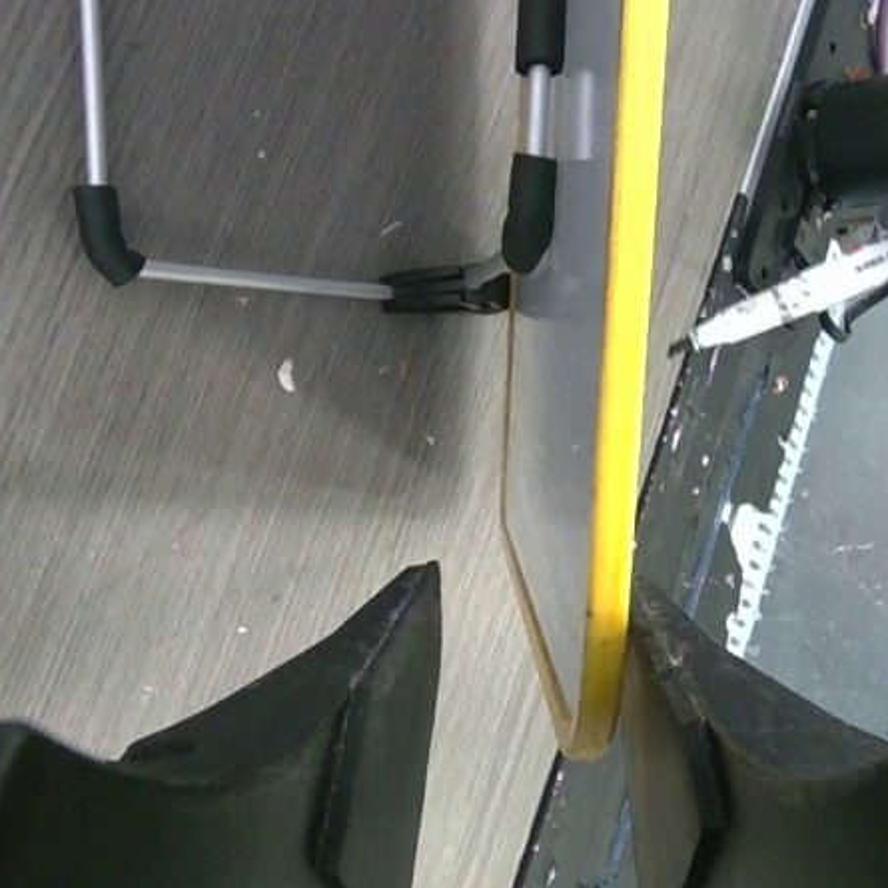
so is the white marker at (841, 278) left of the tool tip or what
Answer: No.
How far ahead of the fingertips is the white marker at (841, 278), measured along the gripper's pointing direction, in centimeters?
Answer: Something like 7.6 cm.
